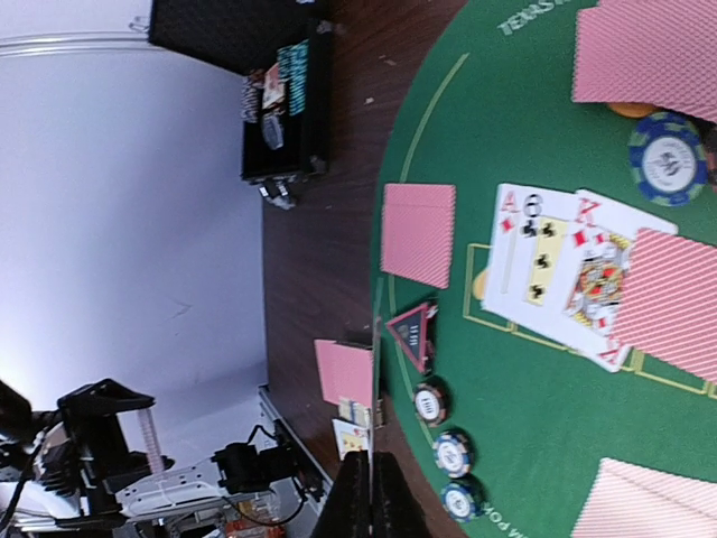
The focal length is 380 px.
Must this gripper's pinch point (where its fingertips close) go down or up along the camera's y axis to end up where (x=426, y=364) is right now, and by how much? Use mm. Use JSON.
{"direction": "down", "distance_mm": 28}

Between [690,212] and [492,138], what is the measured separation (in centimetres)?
14.1

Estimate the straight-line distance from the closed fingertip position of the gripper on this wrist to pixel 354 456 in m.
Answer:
0.010

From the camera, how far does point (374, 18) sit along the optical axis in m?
0.345

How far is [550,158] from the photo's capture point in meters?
0.205

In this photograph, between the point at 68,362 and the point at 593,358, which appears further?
the point at 68,362

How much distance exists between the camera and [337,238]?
0.444 metres

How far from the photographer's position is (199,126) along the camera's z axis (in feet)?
2.110

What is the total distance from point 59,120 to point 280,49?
438 millimetres

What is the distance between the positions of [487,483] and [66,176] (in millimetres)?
770

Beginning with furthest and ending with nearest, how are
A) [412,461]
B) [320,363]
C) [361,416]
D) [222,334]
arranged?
[222,334] → [320,363] → [361,416] → [412,461]

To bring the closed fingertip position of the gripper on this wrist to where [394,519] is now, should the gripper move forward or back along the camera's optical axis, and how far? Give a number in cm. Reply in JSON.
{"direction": "back", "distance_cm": 3.0}

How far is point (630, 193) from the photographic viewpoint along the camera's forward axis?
164mm

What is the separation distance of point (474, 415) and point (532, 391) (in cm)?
6.2

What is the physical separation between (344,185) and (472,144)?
19.3 centimetres

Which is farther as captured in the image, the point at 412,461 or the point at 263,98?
the point at 263,98

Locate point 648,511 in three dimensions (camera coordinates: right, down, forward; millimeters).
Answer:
(167, 144, 147)

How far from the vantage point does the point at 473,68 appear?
0.246 m

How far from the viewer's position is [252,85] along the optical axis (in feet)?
1.971

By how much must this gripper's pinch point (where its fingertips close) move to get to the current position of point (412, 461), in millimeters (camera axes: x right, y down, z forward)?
(48, 142, 255)

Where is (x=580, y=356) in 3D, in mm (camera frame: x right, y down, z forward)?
(129, 54, 197)

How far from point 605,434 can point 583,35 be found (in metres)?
0.235

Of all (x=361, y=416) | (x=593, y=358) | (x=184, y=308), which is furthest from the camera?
(x=184, y=308)

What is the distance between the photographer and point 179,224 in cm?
66.4

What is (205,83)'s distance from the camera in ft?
2.061

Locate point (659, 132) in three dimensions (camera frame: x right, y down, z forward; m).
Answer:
(0.141, -0.064, 0.136)
